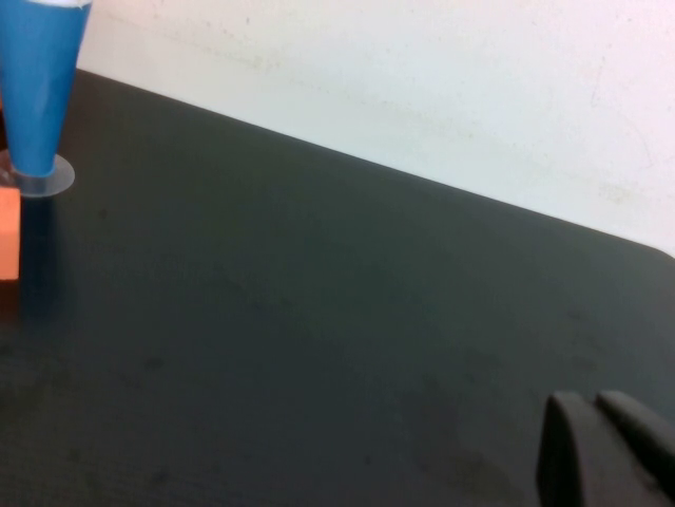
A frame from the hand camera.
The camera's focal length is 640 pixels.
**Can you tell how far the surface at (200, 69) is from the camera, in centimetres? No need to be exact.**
Estimated at 54 cm.

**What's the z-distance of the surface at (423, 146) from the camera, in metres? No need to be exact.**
Its depth is about 0.60 m.

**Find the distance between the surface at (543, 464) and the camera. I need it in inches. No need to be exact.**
The camera is 5 in from the surface at (543, 464).

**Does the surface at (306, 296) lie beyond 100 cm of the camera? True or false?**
False

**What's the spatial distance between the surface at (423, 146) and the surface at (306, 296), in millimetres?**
approx 239 mm

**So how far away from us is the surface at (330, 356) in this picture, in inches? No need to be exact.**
Estimated at 15 in.

